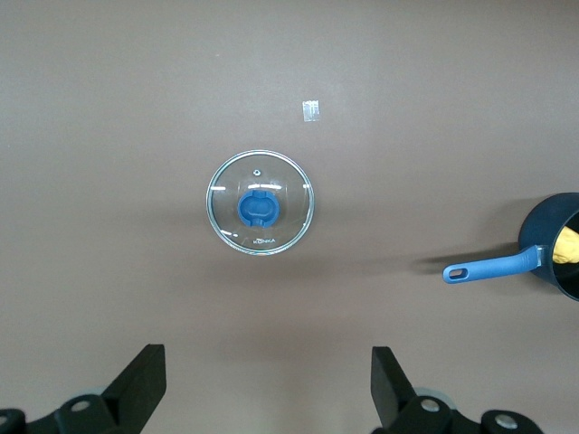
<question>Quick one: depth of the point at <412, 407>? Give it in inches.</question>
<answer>~4.1 inches.</answer>
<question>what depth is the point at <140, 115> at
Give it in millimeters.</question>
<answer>~534 millimeters.</answer>
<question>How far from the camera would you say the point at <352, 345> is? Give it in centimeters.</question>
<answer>~63.3 centimeters.</answer>
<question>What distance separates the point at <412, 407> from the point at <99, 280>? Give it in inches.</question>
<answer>~23.8 inches.</answer>
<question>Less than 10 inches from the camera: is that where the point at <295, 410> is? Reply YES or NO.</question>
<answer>NO.</answer>
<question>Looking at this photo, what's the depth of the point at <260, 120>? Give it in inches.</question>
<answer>~21.4 inches.</answer>
